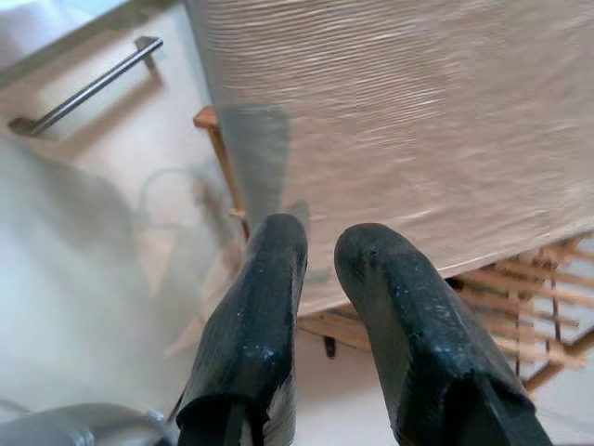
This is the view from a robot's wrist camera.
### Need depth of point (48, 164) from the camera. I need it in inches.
Depth: 14.9 inches.

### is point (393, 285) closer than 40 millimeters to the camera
Nope.

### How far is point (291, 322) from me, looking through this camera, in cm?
6.1 centimeters, roughly.

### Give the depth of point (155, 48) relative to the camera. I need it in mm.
Roughly 449 millimeters.

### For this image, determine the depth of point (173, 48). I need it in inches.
It's roughly 19.0 inches from the lens.

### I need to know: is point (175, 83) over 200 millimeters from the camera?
Yep.

